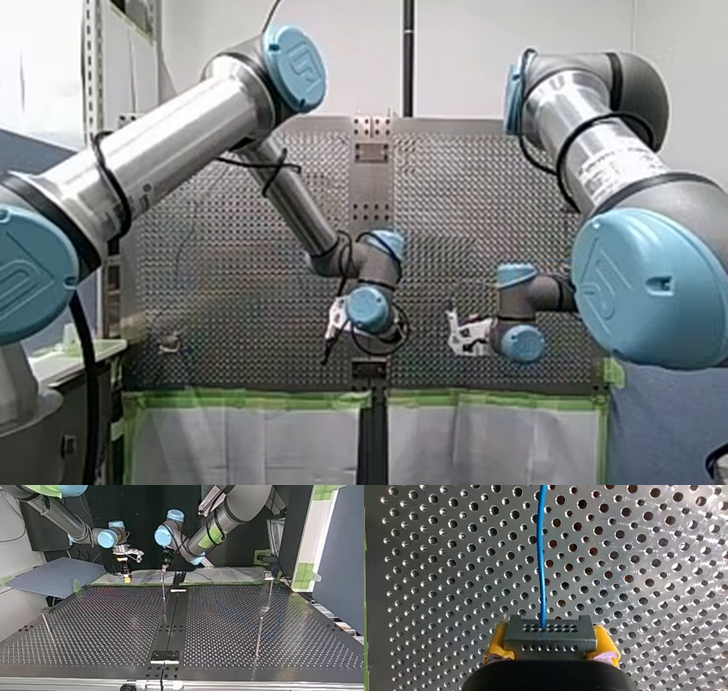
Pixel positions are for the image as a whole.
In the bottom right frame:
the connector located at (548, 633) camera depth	11.5 cm
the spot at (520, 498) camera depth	24.0 cm
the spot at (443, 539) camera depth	26.2 cm
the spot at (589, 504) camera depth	23.6 cm
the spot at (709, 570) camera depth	24.5 cm
